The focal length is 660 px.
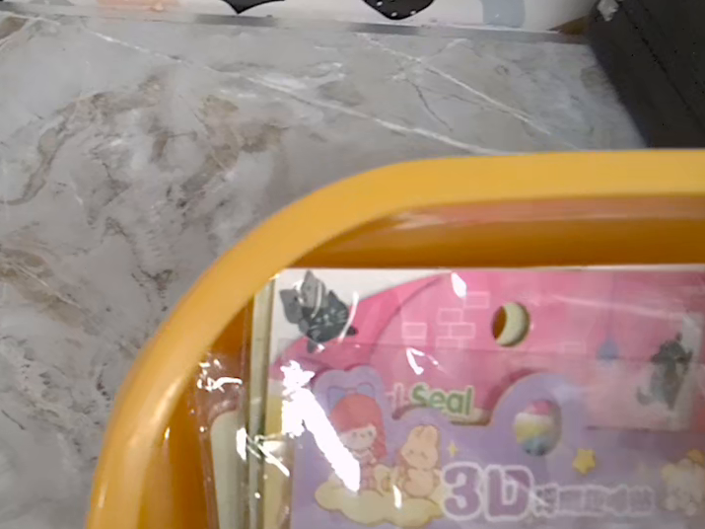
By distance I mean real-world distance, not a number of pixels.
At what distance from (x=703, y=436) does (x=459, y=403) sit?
0.049 meters

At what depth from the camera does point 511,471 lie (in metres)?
0.134

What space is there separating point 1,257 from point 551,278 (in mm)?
230

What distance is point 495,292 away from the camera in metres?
0.132

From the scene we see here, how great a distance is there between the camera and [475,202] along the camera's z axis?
4.33 inches

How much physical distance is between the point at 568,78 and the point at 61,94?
0.289 meters

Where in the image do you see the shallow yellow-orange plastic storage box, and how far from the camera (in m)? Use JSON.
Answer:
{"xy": [507, 178], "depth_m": 0.110}

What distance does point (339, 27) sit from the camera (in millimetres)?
446

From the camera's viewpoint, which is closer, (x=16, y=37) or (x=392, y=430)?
(x=392, y=430)

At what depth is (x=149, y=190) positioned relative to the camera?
0.318 m

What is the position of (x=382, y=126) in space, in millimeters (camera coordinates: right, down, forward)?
(10, -67, 392)

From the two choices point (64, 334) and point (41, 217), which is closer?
point (64, 334)

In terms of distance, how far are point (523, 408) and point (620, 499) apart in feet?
0.084

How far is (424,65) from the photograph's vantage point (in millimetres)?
435

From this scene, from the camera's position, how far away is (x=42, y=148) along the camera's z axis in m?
0.315

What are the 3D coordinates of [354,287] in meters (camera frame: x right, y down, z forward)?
(-0.001, 0.004, 0.122)

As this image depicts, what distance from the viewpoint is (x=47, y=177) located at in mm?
305

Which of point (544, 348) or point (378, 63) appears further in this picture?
point (378, 63)
